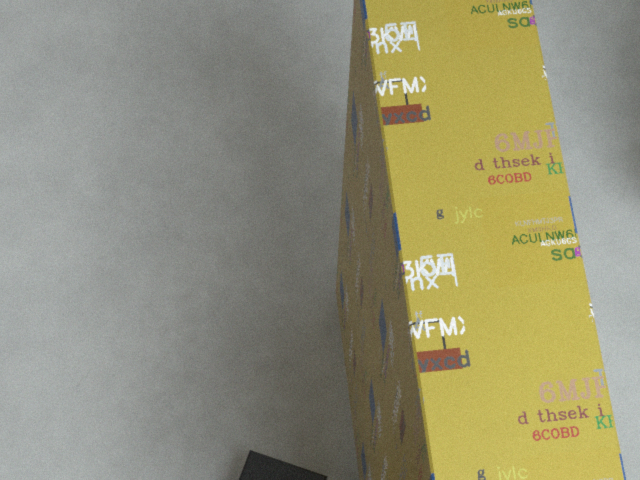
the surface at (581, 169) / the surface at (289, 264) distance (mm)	154
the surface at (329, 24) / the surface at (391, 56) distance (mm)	334
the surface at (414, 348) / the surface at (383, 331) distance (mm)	84
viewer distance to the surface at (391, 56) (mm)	493
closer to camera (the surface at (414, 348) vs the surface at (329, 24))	surface at (414, 348)
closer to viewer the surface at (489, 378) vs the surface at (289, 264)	surface at (489, 378)
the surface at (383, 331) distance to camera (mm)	538
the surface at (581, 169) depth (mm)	789
